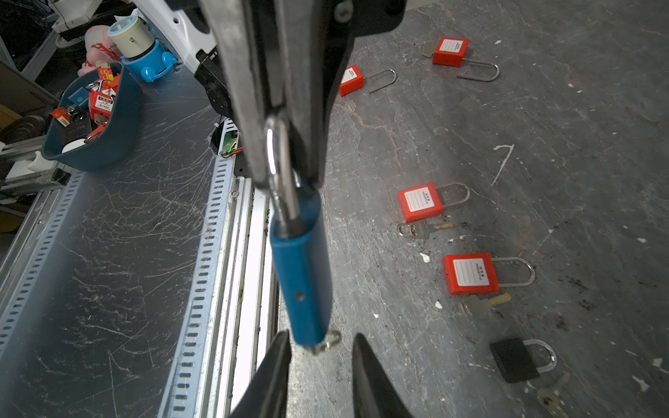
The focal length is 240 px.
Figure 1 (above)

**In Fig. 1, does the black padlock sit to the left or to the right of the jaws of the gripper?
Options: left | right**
right

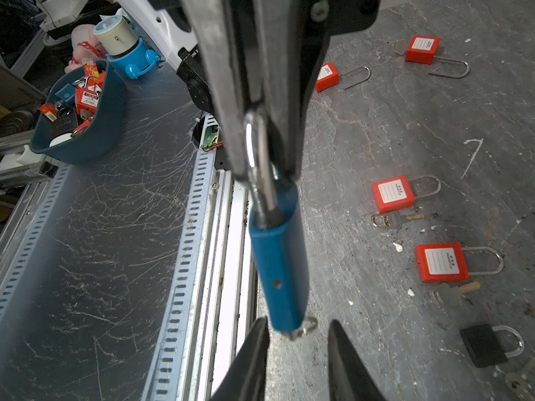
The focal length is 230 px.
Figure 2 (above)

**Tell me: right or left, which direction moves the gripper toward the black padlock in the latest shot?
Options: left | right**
right

